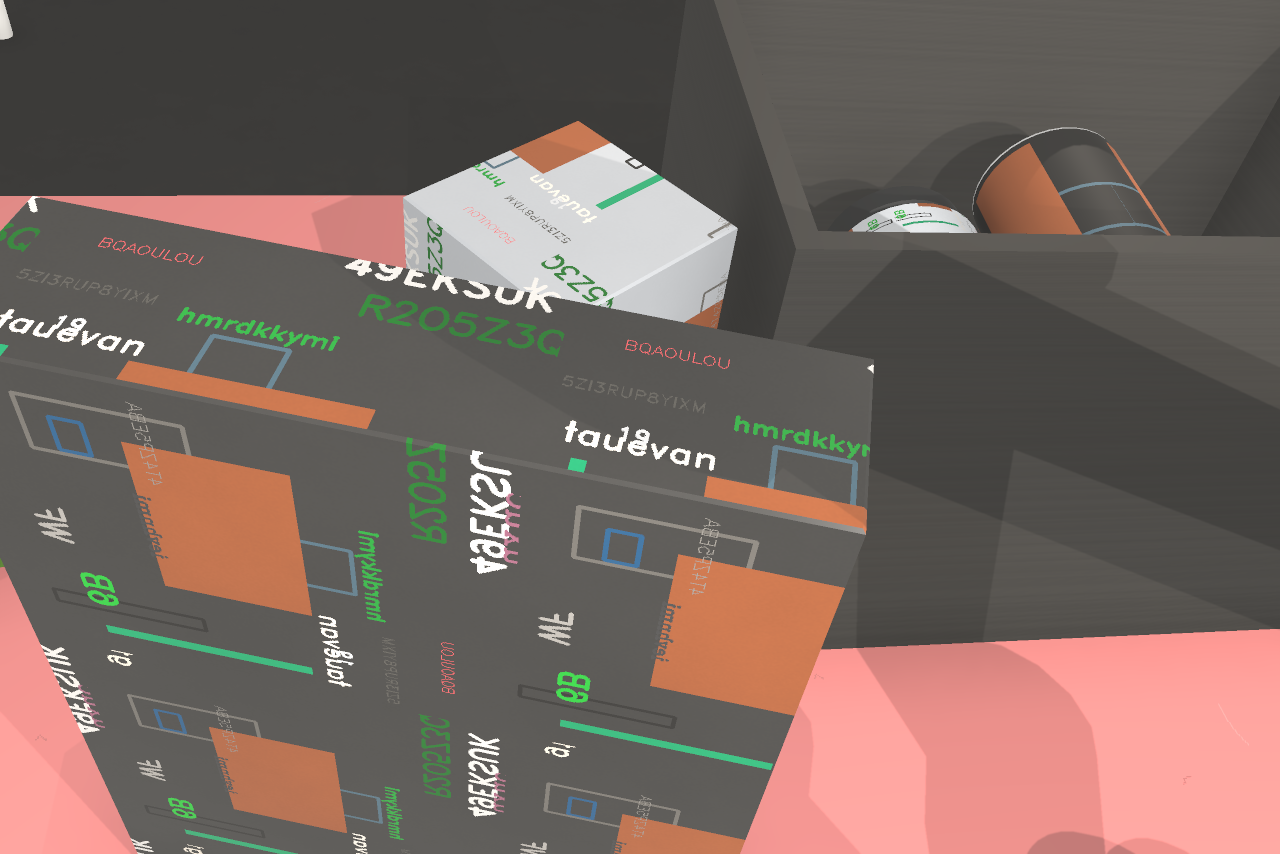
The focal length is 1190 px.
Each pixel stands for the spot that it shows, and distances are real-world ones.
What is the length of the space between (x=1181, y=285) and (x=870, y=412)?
18.2cm

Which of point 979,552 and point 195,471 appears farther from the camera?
point 979,552

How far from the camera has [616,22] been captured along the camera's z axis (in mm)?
2162

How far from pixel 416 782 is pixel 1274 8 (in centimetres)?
49.0

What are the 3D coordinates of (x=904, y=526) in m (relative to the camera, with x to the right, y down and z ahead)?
(0.102, 0.038, 0.459)

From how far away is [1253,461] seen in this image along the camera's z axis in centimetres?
45.6

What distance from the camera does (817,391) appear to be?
0.257m

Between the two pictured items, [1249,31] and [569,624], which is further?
[1249,31]

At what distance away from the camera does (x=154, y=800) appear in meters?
0.380

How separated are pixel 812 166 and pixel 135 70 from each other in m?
1.653

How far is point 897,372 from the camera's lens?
39.5cm

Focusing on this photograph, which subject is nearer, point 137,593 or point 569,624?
point 569,624

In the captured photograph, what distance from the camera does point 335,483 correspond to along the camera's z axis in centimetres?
24.9

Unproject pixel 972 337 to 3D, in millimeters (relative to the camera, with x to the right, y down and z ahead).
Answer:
(108, -29, 387)

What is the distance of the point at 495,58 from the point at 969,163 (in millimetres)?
1594

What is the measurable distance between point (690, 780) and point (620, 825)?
0.123 feet

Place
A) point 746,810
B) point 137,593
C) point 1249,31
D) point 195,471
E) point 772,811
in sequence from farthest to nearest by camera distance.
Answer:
point 1249,31 > point 772,811 > point 746,810 > point 137,593 > point 195,471

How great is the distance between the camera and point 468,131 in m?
1.872

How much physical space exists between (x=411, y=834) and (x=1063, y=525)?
0.901 feet

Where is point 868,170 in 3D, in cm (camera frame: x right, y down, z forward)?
(10.9, -12.3, 57.0)

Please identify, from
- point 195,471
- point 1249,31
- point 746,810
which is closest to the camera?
point 195,471

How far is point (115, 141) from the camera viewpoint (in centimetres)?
175.6

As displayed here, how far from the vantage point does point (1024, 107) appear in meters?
0.554
